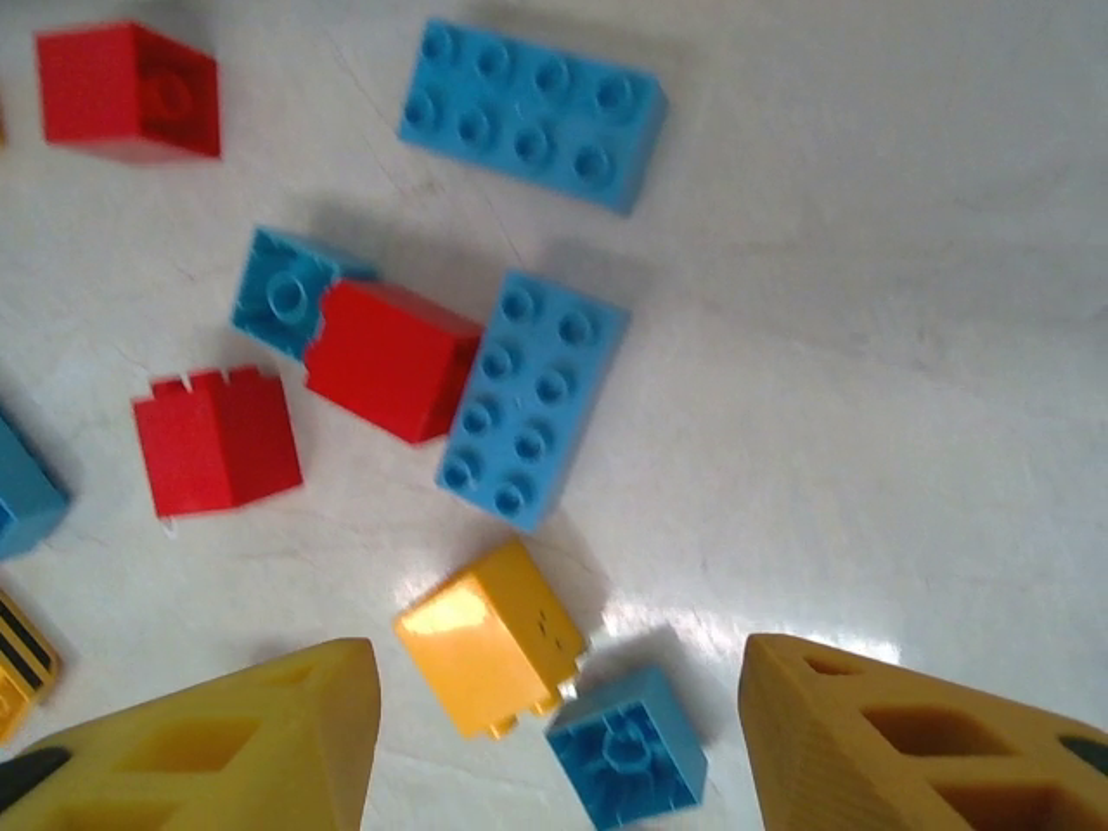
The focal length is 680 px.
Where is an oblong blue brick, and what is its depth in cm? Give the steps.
Position in the image: (532, 399)
Endpoints: (483, 510), (570, 290)
Apparent size = √((570 - 483)² + (510 - 290)²) = 237 px
True size ≈ 6.3 cm
Distance = focal length · true size / apparent size = 680 · 6.3 / 237 = 18.1 cm
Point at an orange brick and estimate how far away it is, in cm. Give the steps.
Position in the image: (489, 639)
Endpoints: (451, 576), (540, 713)
Apparent size = √((540 - 451)² + (713 - 576)²) = 163 px
True size ≈ 4.3 cm
Distance = focal length · true size / apparent size = 680 · 4.3 / 163 = 17.9 cm
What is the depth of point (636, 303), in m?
0.185
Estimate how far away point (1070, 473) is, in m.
0.158
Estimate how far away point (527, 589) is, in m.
0.193
